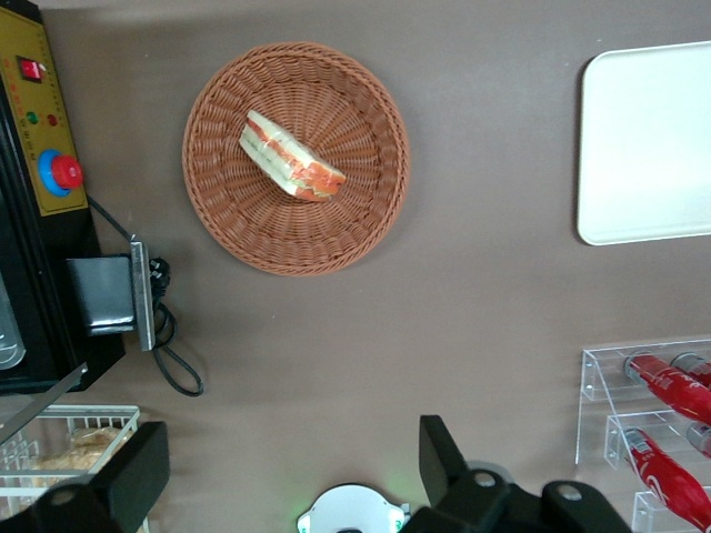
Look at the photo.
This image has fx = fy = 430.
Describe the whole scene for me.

A grey tabletop is seen from above, with a wrapped sandwich-like item in a brown wicker basket and a plain white tray to its right. A black machine with a yellow control panel stands on the left, above a white basket holding bread-like items. Red bottles lie in a clear rack at the lower right, and black gripper parts show along the bottom edge.

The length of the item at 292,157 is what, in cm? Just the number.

14.1

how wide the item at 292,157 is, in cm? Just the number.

5.3

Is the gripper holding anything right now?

No, the gripper doesn't appear to be holding anything.

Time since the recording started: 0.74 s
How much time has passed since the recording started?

0.74 s

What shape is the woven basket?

The woven basket is round.

